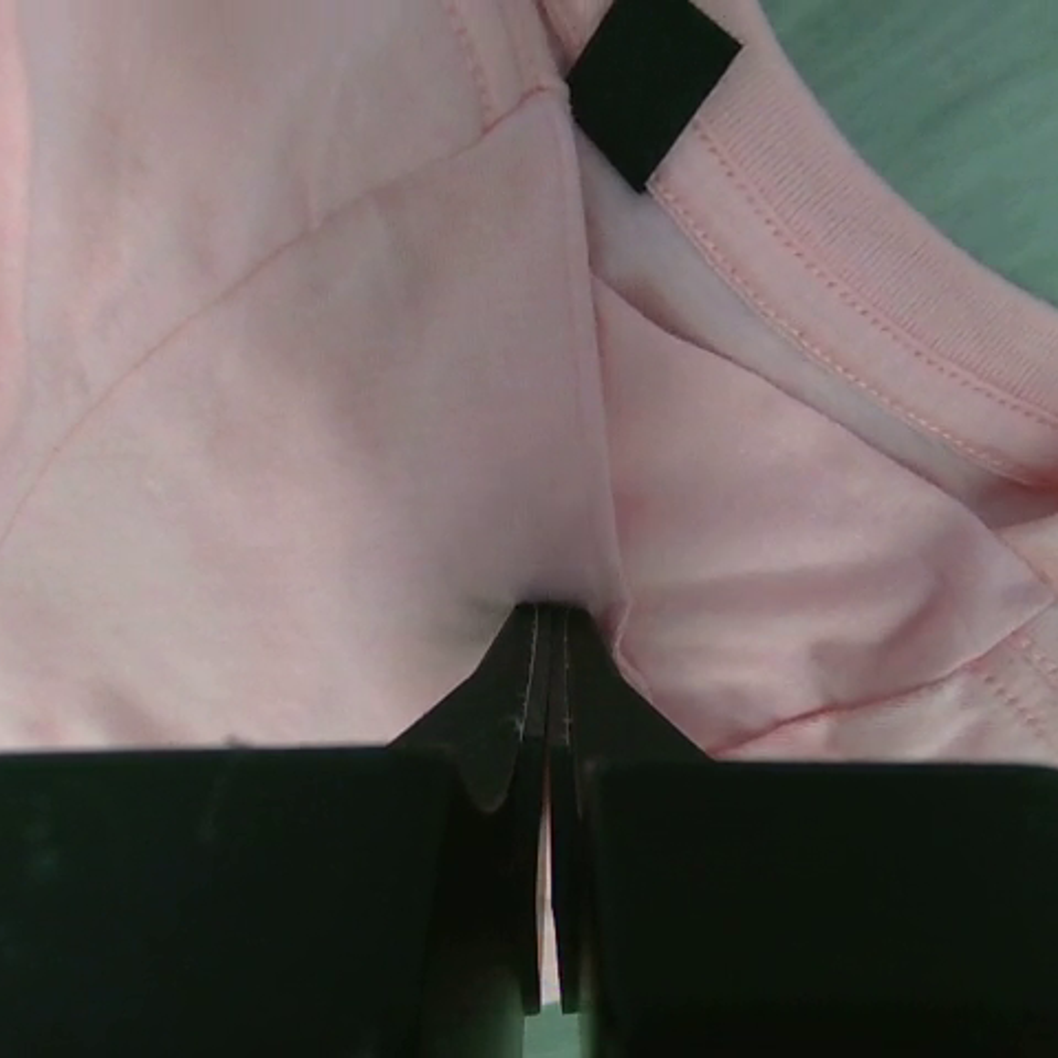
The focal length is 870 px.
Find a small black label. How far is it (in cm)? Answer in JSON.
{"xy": [655, 60], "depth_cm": 10.9}
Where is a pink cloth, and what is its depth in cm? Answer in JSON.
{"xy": [283, 358], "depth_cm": 13.6}
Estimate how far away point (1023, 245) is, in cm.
11.3
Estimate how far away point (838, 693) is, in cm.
14.0
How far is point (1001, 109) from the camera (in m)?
0.106
